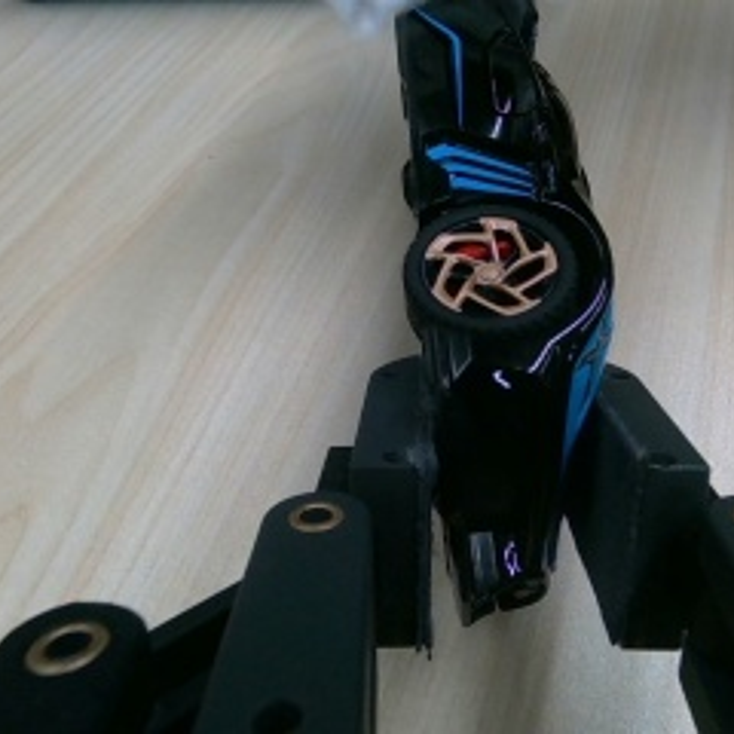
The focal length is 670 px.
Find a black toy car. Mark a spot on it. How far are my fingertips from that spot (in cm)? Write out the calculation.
Where the fingertips would meet: pixel (497, 411), depth ≈ 11.4 cm
Black toy car: pixel (509, 255), depth ≈ 7.0 cm
Ahead = object depth - fingertip depth = 7.0 - 11.4 = -4.4 cm
Right of the fingertips ≈ -0.2 cm
Down from the fingertips ≈ -1.9 cm
Straight-line distance = √(ahead² + right² + down²) = √((-4.4)² + (-0.2)² + (-1.9)²) = 4.8 cm
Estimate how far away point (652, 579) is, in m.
0.075
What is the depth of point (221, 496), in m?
0.137
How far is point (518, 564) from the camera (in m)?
0.086
